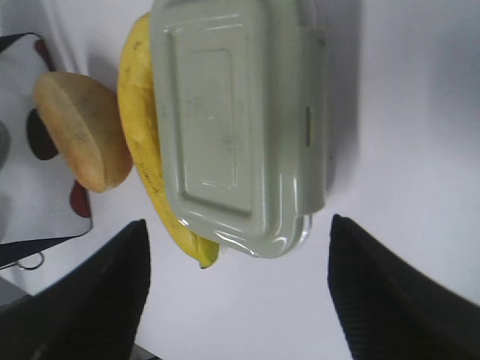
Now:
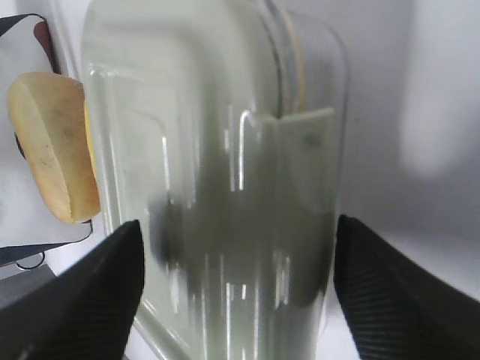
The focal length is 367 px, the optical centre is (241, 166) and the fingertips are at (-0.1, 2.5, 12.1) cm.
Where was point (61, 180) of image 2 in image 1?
[95, 150]
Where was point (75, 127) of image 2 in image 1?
[101, 110]
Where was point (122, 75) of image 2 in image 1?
[195, 26]
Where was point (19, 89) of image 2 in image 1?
[47, 84]
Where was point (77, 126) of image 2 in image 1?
[102, 109]
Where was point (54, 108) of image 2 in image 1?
[82, 96]
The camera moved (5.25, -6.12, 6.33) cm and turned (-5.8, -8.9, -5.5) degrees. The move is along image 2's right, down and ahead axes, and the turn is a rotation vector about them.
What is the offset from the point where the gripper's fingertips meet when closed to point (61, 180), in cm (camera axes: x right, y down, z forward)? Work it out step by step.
Match in image 1: (95, 150)
Lens distortion: small
Corrected for the turn = (95, 150) rotated by (5.8, 8.9, 5.5) degrees = (160, 103)
Disparity in x = 160 - 61 = 99 px
Pixels from centre = 160 - 241 = -81 px
Depth = (focal length * move right - pixels from centre * move ahead) / disparity = (367 * 5.25 - (-81) * 6.33) / 99 = (1926.75 - (-512.73)) / 99 = 2439.48 / 99 = 24.6 cm
Right of the camera = (x - centre x) * depth / focal length = (61 - 241) * 24.6 / 367 = -12.1 cm
Down from the camera = (y - centre y) * depth / focal length = (180 - 166) * 24.6 / 367 = 0.9 cm
From the fingertips = (right, down, depth) - fingertips = (-12.1, 0.9, 24.6) - (-0.1, 2.5, 12.1) = (-12.0, -1.6, 12.5) cm
Between the fingers? no
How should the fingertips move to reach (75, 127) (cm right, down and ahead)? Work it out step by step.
Match in image 1: (101, 110)
Lens distortion: small
Corrected for the turn = (101, 110) rotated by (5.8, 8.9, 5.5) degrees = (168, 64)
Disparity in x = 168 - 75 = 93 px
Pixels from centre = 168 - 241 = -73 px
Depth = (focal length * move right - pixels from centre * move ahead) / disparity = (367 * 5.25 - (-73) * 6.33) / 93 = (1926.75 - (-462.09)) / 93 = 2388.84 / 93 = 25.7 cm
Right of the camera = (x - centre x) * depth / focal length = (75 - 241) * 25.7 / 367 = -11.6 cm
Down from the camera = (y - centre y) * depth / focal length = (127 - 166) * 25.7 / 367 = -2.7 cm
From the fingertips = (right, down, depth) - fingertips = (-11.6, -2.7, 25.7) - (-0.1, 2.5, 12.1) = (-11.5, -5.2, 13.6) cm
Between the fingers? no
